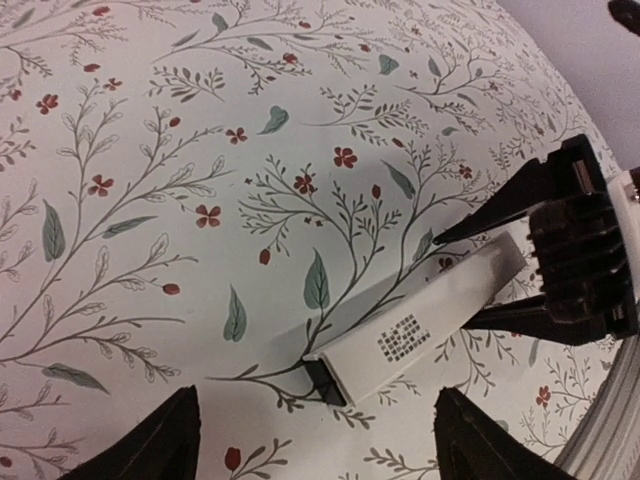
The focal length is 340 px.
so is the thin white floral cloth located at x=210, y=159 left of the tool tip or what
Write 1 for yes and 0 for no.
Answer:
1
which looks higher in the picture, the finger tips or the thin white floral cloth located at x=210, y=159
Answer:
The thin white floral cloth located at x=210, y=159 is higher in the picture.
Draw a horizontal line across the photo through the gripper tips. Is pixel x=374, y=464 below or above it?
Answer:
In the photo, pixel x=374, y=464 is below the gripper tips.
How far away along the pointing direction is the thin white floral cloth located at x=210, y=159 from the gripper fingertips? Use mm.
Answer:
I'd say 119 mm.
